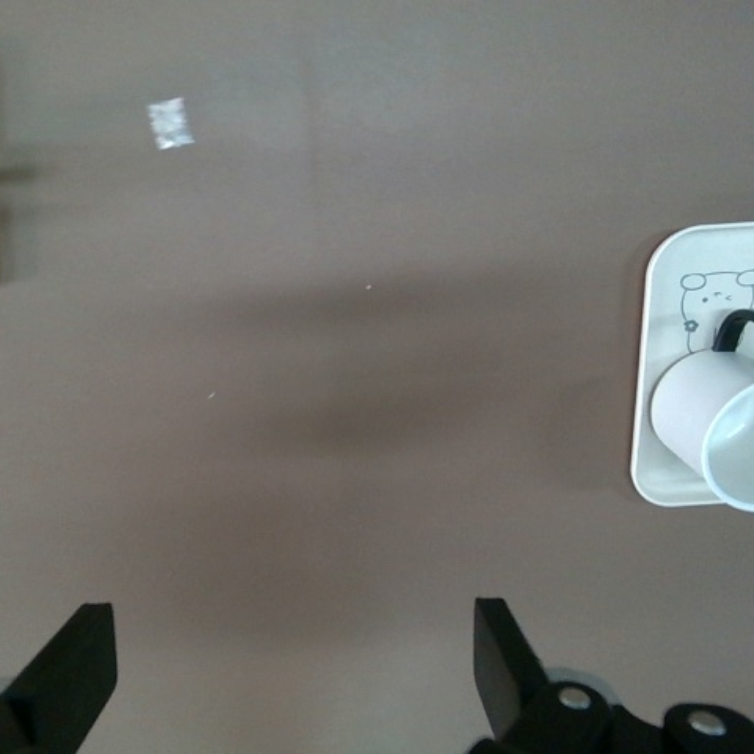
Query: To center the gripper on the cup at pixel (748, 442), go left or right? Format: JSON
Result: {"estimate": "right"}
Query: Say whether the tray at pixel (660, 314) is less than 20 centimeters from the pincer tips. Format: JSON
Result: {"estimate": false}
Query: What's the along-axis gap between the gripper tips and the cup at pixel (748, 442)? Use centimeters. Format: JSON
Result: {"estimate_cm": 30.3}
